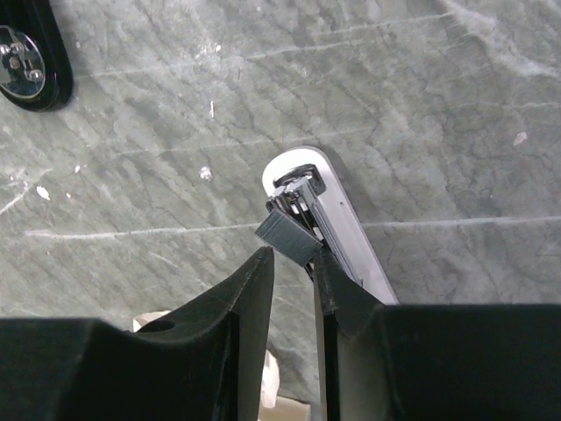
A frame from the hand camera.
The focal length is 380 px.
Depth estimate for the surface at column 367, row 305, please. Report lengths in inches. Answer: 3.4 in
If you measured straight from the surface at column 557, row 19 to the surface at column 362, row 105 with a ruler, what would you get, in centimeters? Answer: 7.0 cm
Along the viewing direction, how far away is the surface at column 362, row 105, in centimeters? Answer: 14.7 cm
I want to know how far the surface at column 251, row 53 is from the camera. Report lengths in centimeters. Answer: 15.0 cm
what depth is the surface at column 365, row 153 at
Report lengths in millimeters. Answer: 154 mm
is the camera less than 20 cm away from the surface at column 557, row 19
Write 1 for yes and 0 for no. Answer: 1
